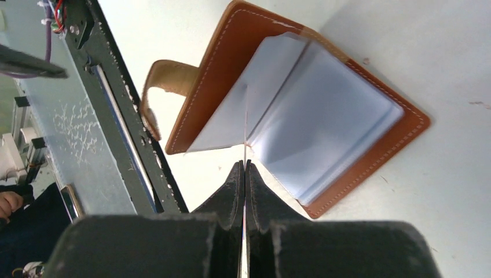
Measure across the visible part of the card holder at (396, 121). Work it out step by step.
True size ≈ 12.6 cm
Edges: (192, 70), (390, 157)
Apparent size = √((390 - 192)² + (157 - 70)²) = 216 px
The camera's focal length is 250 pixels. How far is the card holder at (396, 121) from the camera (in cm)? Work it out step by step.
Distance from the camera = focal length × true size / apparent size = 250 × 12.6 / 216 = 14.6 cm
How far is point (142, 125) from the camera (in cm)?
32.5
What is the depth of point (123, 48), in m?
0.31
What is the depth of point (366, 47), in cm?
14.5
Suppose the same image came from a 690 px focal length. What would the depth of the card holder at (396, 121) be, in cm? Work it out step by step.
Distance from the camera = focal length × true size / apparent size = 690 × 12.6 / 216 = 40.2 cm
